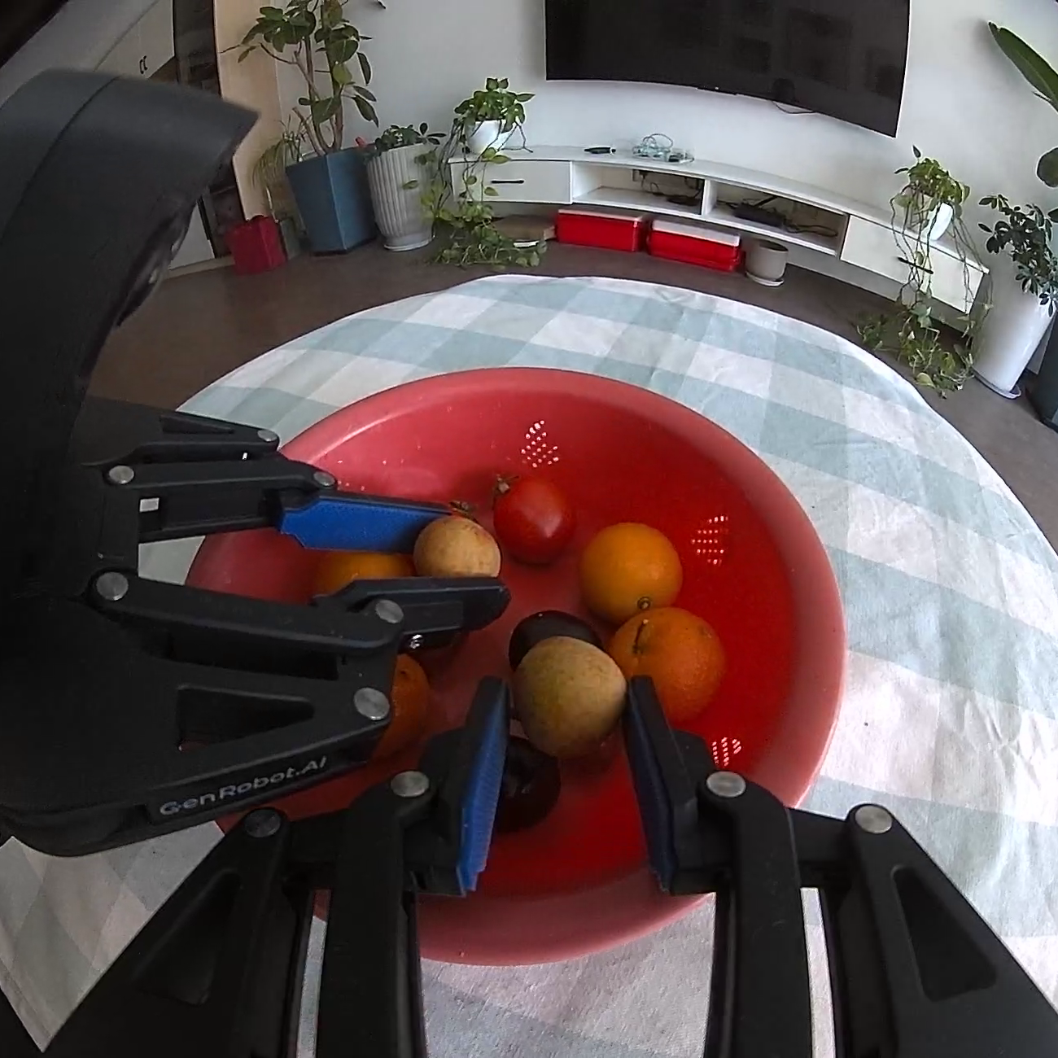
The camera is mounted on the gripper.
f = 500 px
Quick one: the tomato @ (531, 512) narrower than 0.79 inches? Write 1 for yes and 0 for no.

0

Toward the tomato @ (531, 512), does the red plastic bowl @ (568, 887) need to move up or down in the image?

Up

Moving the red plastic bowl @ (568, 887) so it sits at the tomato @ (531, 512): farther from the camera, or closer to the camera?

Farther

